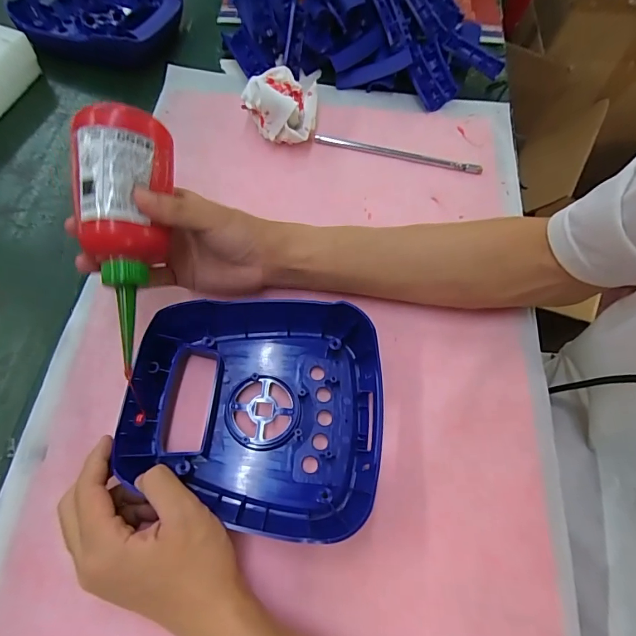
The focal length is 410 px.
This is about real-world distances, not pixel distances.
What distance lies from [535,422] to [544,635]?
0.139 meters

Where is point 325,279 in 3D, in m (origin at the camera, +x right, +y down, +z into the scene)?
(0.004, -0.031, 0.347)

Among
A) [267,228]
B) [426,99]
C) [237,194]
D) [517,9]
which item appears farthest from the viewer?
[517,9]

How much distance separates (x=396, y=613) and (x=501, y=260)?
0.264 m

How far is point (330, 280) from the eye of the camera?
0.348 metres

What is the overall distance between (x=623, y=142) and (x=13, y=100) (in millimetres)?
1263

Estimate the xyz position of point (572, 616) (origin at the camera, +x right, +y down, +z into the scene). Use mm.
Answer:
(161, 191, 266)

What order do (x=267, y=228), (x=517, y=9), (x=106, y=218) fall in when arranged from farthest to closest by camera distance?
1. (x=517, y=9)
2. (x=267, y=228)
3. (x=106, y=218)

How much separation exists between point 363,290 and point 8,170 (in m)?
0.387

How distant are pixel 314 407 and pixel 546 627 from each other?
20.3cm

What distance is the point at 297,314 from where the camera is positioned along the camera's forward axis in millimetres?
333

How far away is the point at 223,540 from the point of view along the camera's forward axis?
9.15 inches

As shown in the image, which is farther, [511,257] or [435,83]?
[435,83]

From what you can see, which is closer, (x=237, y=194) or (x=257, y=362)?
(x=257, y=362)

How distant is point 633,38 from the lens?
37.43 inches

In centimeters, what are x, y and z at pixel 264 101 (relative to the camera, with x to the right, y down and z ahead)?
(-5.4, -20.9, 40.5)

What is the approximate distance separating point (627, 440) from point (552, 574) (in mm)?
133

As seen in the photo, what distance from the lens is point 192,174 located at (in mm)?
434

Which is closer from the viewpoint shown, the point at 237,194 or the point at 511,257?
the point at 511,257

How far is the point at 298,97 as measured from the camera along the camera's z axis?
0.431 meters

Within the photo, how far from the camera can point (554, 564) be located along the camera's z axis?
0.914 ft

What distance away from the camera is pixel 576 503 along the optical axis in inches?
14.11

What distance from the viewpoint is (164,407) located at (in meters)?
0.308
